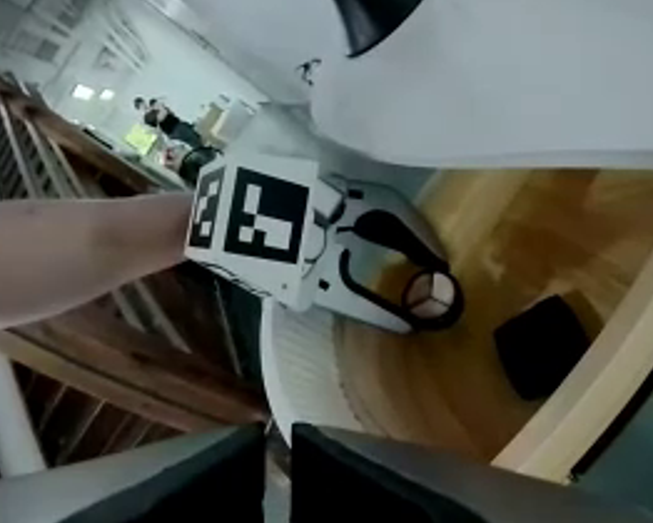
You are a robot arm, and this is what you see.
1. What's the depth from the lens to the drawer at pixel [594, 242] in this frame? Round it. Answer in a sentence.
The picture puts the drawer at pixel [594, 242] at a depth of 0.3 m.
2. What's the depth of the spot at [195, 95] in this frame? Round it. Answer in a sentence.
The picture puts the spot at [195, 95] at a depth of 3.7 m.
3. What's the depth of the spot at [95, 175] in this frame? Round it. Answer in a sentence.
The picture puts the spot at [95, 175] at a depth of 2.4 m.
